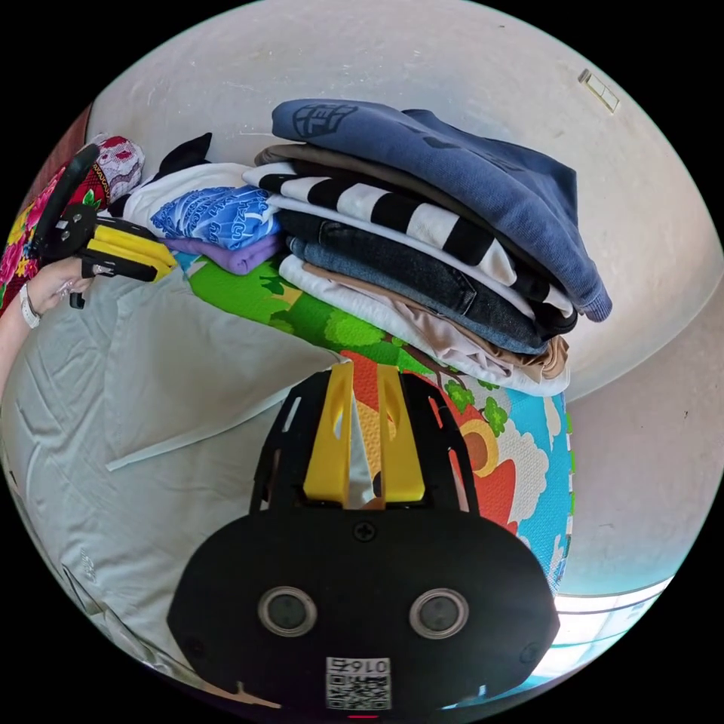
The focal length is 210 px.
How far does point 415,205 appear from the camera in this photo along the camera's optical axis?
17.9cm

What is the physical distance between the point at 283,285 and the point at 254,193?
0.157 m

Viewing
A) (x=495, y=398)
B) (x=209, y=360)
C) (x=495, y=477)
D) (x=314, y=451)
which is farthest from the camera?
(x=495, y=398)

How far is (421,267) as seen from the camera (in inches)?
8.83

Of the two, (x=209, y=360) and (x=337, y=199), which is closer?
(x=337, y=199)

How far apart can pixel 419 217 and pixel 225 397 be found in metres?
0.283

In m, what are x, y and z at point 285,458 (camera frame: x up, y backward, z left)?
(-0.032, -0.068, 0.028)

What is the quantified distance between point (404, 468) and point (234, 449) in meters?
0.200

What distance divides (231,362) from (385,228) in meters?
0.237

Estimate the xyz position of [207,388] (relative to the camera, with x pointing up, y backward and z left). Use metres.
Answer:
(-0.025, -0.207, 0.181)

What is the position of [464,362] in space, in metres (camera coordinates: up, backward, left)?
(0.007, -0.310, -0.158)

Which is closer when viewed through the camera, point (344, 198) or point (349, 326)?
point (344, 198)

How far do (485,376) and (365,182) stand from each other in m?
0.337

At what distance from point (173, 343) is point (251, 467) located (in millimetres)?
193

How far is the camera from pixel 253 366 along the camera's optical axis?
0.236 metres

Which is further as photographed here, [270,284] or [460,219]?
[270,284]

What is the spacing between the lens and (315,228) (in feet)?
0.789

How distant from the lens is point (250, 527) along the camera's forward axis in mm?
43

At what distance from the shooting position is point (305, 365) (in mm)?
253

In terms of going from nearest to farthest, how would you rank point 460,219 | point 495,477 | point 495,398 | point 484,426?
point 460,219 → point 495,477 → point 484,426 → point 495,398

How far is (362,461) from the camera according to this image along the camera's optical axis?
0.218 metres

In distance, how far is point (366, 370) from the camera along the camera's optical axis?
0.957ft

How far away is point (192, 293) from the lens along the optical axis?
0.819 feet
